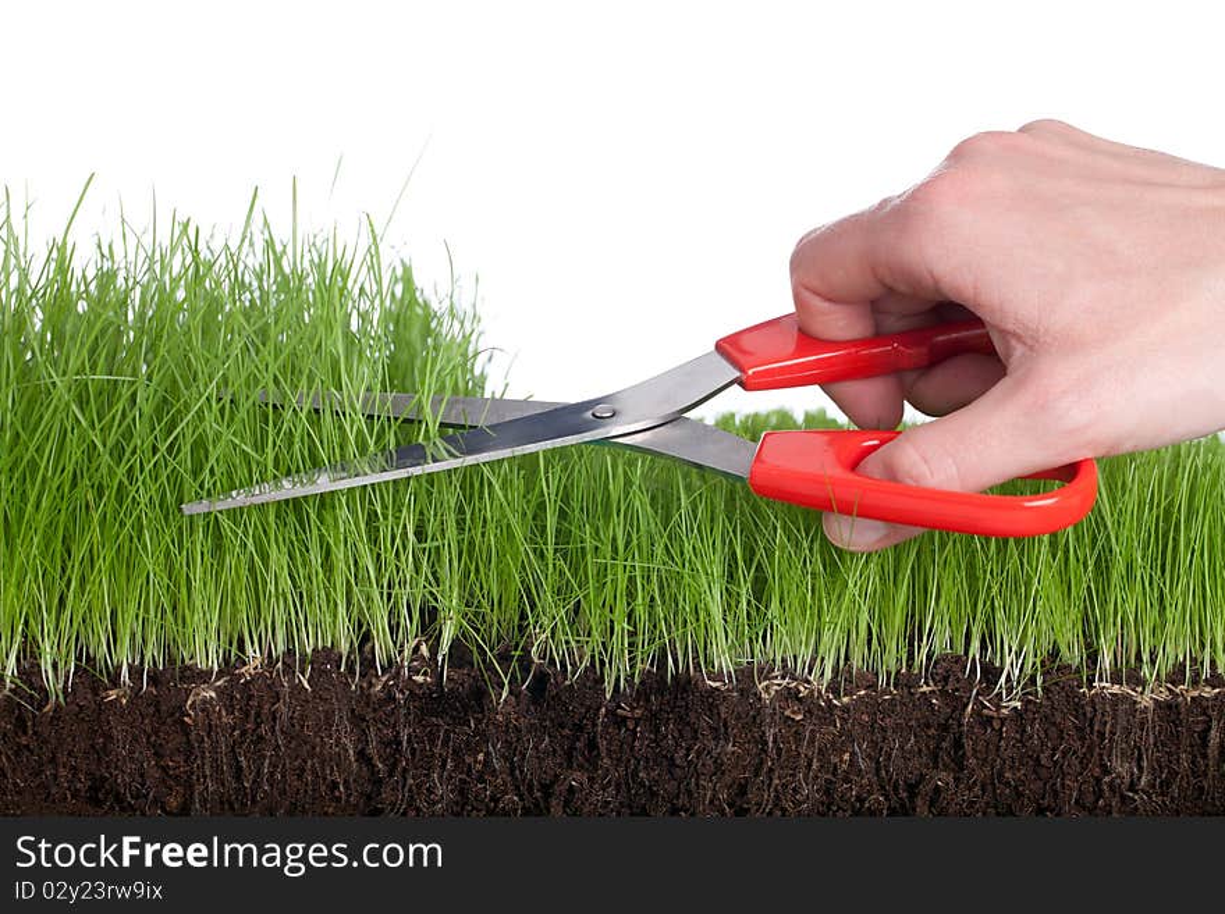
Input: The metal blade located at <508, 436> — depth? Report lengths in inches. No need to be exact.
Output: 15 in
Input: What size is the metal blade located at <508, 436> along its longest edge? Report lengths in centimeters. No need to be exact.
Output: 13 cm
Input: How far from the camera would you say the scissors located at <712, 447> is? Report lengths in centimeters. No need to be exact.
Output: 39 cm
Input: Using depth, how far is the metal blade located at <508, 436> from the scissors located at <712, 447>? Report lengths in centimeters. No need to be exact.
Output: 5 cm
